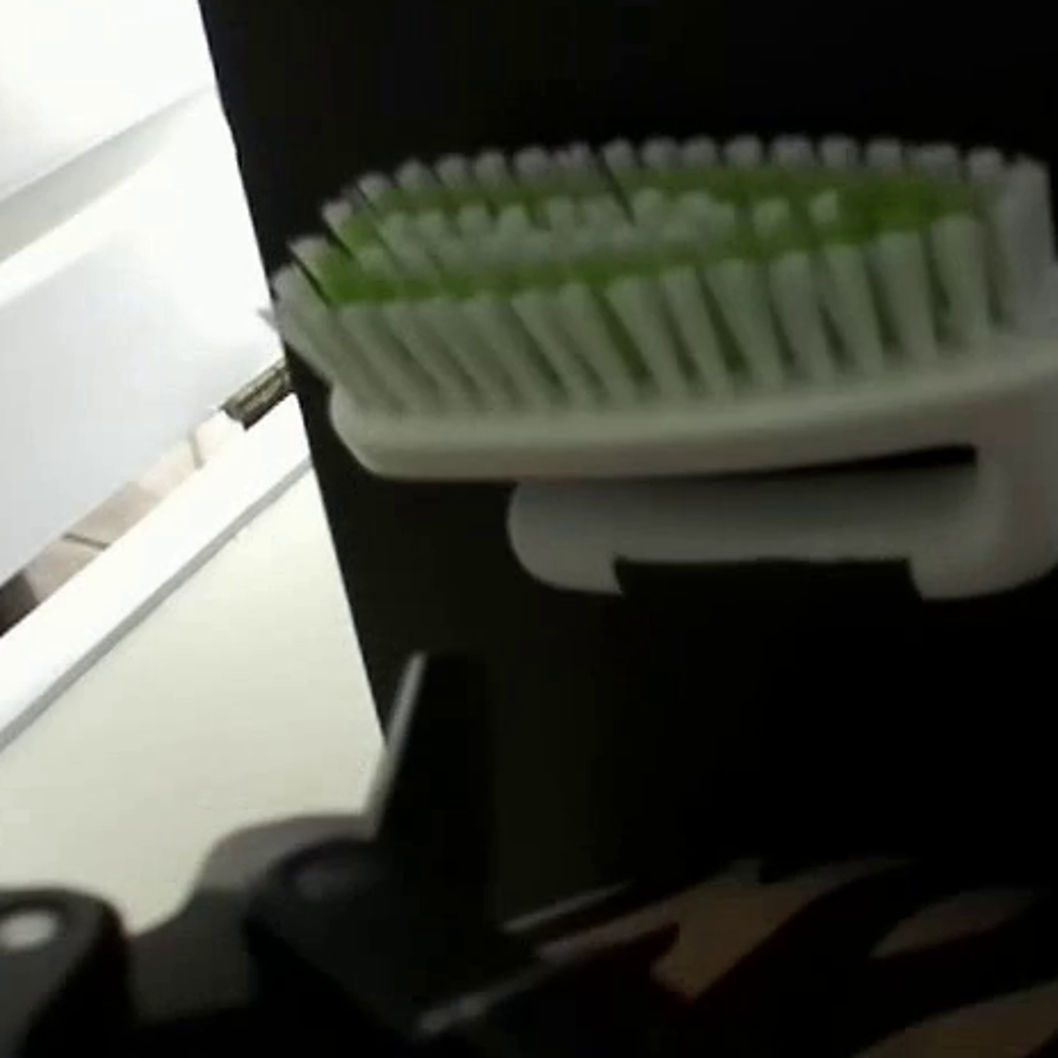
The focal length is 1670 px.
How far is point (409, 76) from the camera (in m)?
0.228
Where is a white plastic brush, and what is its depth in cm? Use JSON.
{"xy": [717, 365], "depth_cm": 19.7}
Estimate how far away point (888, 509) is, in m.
0.215
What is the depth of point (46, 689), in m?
0.709
